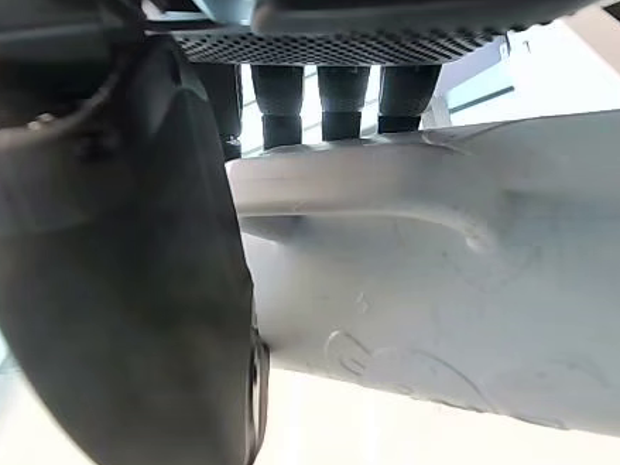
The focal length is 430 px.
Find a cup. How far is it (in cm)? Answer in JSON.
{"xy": [489, 263], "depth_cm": 8.4}
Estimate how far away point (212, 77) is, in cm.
10.8
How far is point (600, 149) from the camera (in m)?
0.08
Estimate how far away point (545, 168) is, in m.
0.08
